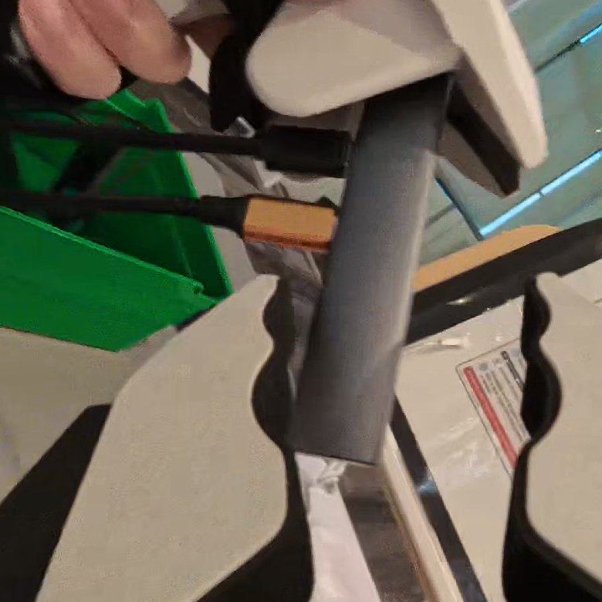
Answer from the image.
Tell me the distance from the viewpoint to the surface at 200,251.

0.499 meters

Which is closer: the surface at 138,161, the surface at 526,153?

the surface at 526,153

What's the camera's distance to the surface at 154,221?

0.529 meters

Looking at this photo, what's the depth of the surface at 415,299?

0.511 meters

